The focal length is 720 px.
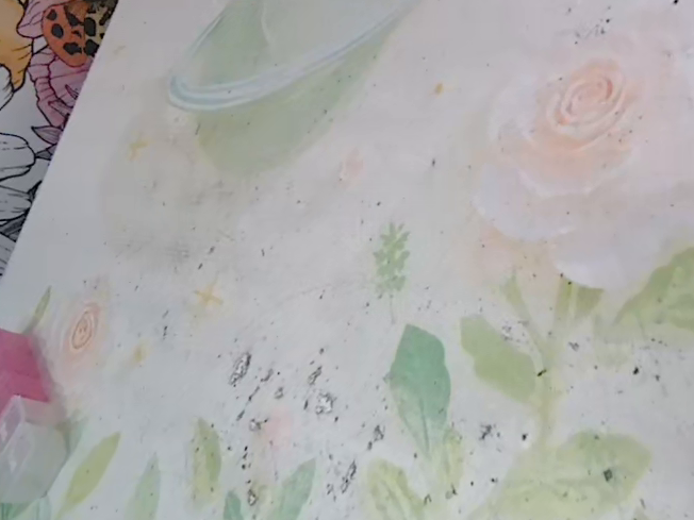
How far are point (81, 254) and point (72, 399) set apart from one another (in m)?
0.113

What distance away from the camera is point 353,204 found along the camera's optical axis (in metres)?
0.366

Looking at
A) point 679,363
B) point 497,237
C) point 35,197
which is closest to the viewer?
point 679,363

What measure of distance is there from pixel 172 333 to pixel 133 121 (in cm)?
21.1

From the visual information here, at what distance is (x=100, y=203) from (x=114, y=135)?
2.36 inches

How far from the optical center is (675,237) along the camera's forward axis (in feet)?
0.773

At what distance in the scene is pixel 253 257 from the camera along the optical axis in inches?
16.28

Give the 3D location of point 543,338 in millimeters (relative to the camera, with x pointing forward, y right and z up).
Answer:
(262, 75, -28)

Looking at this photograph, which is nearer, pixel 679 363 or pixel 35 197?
pixel 679 363

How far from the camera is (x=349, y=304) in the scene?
1.131 feet

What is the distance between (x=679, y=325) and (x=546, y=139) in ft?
0.323

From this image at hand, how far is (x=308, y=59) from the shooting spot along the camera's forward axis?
1.452 feet

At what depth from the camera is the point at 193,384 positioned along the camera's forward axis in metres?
0.414

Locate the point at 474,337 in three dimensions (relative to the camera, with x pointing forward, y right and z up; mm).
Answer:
(286, 53, -30)

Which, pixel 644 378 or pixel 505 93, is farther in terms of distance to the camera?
pixel 505 93

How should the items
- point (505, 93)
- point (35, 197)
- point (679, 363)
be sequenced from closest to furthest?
1. point (679, 363)
2. point (505, 93)
3. point (35, 197)

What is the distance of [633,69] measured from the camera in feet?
0.884

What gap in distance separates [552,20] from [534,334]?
0.137m

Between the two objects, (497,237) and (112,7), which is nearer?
(497,237)

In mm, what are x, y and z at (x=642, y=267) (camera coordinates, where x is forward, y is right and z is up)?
(241, 106, -3)

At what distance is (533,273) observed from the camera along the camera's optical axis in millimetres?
274

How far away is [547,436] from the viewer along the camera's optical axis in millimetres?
249

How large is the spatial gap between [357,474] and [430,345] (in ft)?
0.194
